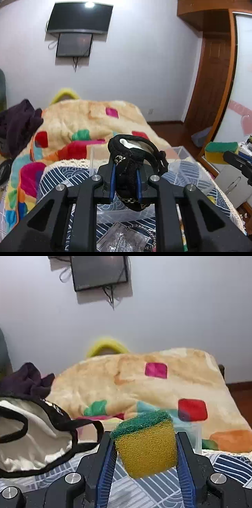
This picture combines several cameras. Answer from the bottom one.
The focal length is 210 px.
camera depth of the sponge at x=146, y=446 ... 10.7 cm.
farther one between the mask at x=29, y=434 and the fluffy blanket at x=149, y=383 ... The fluffy blanket.
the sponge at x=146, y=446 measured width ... 3.1 cm.
